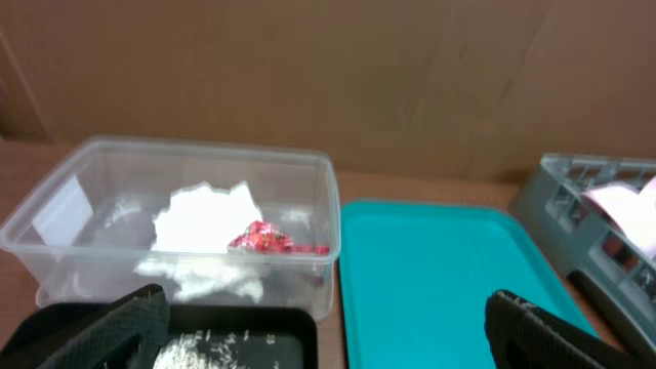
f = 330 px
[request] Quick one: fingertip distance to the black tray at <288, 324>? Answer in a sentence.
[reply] Right now, the black tray at <288, 324> is 285 mm from the gripper tips.
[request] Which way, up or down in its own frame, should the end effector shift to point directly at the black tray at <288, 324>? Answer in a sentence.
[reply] In the gripper's frame, the vertical direction toward the black tray at <288, 324> is down.
